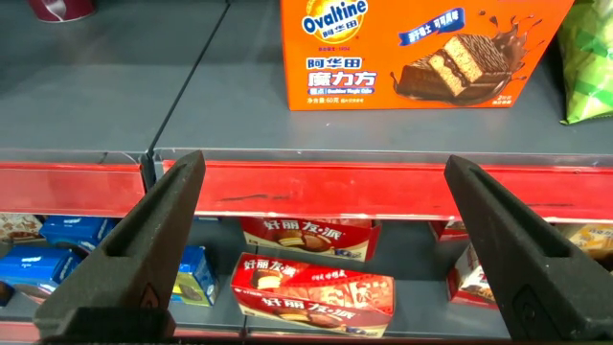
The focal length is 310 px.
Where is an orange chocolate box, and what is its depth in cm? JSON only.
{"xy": [337, 300], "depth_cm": 46.1}
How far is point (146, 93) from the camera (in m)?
0.273
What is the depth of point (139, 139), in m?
0.232
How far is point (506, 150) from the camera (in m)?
0.214
